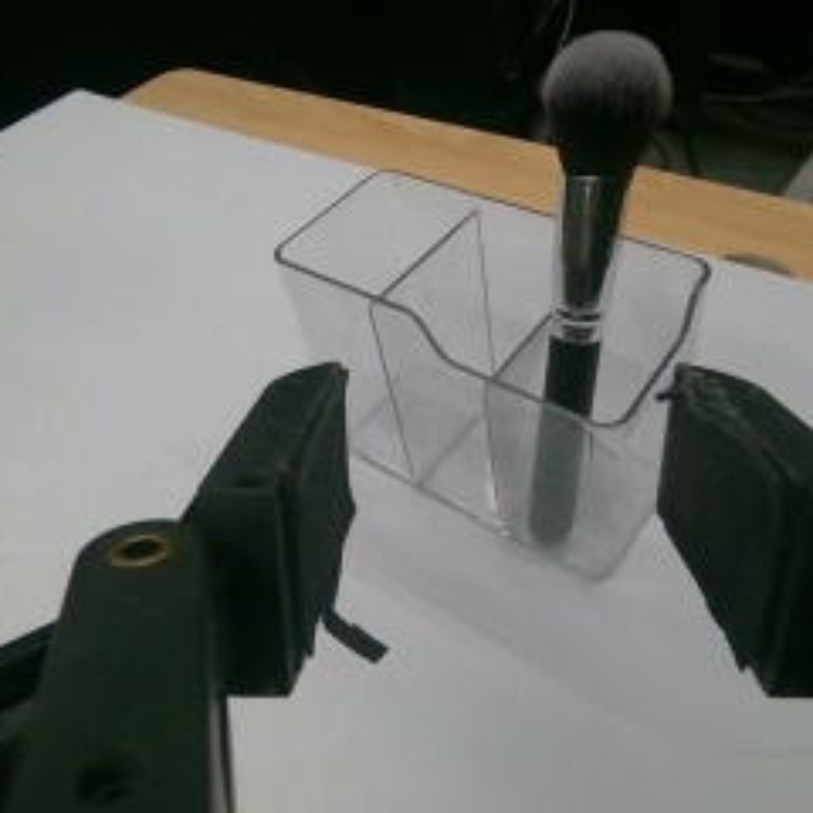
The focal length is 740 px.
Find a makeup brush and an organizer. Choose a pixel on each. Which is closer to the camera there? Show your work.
Makeup brush: pixel (608, 93), depth ≈ 19.2 cm
Organizer: pixel (431, 401), depth ≈ 24.1 cm
Compare the depths: 19.2 < 24.1
Closer to the camera: makeup brush
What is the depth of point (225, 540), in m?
0.073
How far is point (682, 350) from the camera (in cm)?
21.7
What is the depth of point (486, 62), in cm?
166.4
